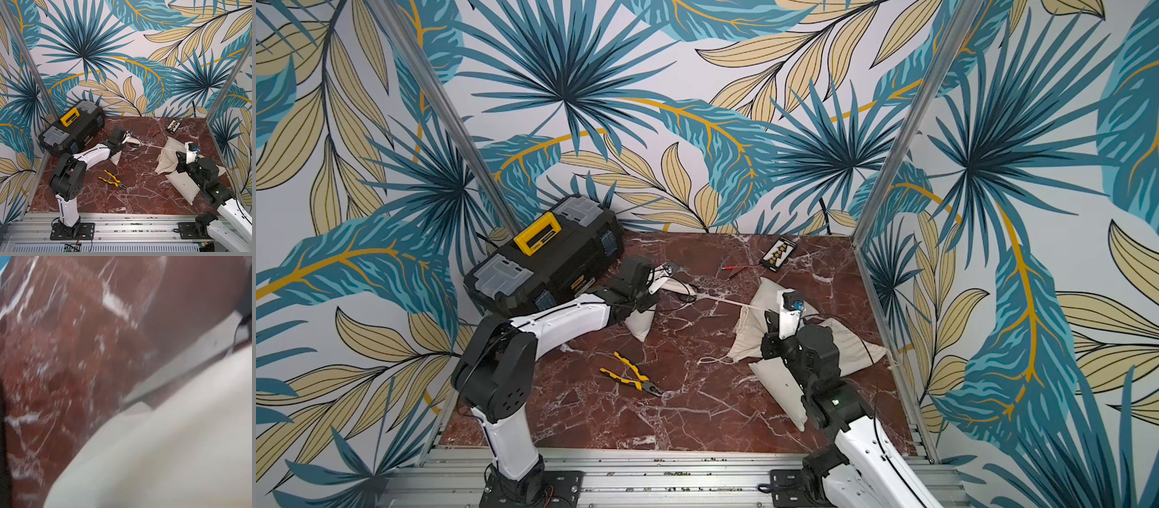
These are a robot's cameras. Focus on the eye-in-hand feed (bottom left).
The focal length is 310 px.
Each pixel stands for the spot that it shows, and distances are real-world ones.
How far is the spot at pixel <105, 402> to the spot at pixel <111, 307>? Tell me briefly. Answer: Close to 7.3 centimetres.
Is the spot at pixel <111, 307> further away from the camera than the spot at pixel <211, 293>? (Y/N) Answer: Y
Which one is more distant from the lens: the spot at pixel <156, 385> or the spot at pixel <54, 451>? Tell me briefly. Answer: the spot at pixel <54, 451>
